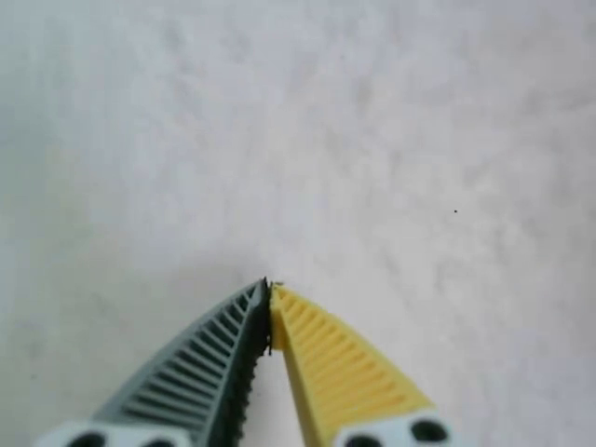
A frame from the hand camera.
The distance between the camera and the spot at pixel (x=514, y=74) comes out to 15 cm.
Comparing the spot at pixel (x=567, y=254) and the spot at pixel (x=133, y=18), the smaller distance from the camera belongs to the spot at pixel (x=567, y=254).
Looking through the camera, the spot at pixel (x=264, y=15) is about 16 cm away.
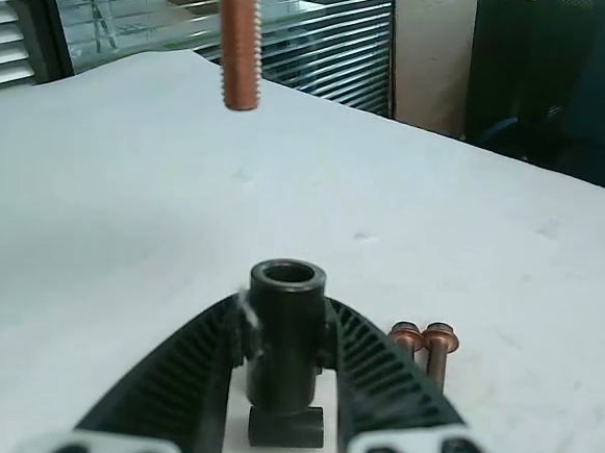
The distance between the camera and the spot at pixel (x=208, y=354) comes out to 11 cm.
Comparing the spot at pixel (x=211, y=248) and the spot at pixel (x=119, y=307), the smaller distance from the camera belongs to the spot at pixel (x=119, y=307).
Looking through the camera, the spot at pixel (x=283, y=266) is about 14 cm away.
